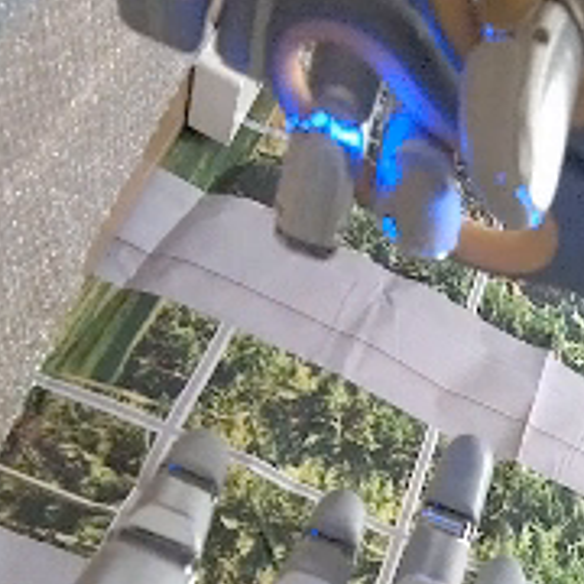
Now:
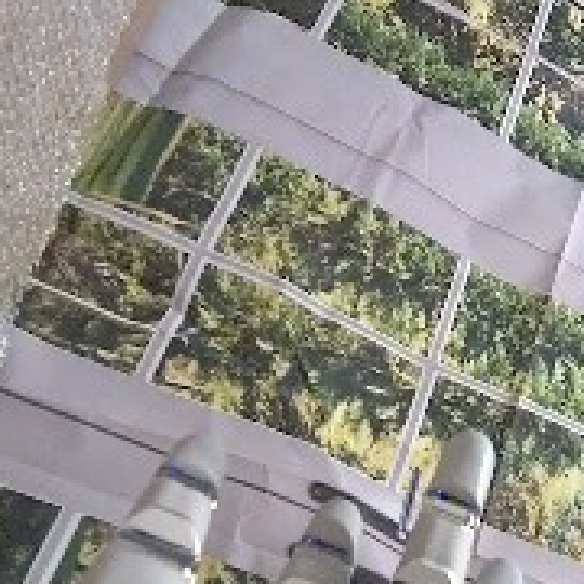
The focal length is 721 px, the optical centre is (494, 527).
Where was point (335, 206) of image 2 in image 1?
[306, 380]
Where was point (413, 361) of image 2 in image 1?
[381, 532]
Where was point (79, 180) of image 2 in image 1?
[49, 363]
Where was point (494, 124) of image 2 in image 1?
[462, 298]
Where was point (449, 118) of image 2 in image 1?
[418, 293]
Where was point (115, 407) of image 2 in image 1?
out of view
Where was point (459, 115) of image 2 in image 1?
[427, 289]
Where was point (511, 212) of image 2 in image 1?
[478, 380]
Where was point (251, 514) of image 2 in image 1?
out of view
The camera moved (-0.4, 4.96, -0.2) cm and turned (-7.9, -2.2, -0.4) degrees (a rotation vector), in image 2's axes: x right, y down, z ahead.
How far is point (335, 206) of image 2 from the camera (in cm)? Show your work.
Match in image 1: (306, 380)
Lens distortion: small, but non-square pixels can throw off triangulation
Depth ≈ 62.8 cm
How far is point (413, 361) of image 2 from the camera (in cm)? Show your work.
Match in image 1: (381, 532)
Lens distortion: small, but non-square pixels can throw off triangulation
Depth ≈ 61.3 cm
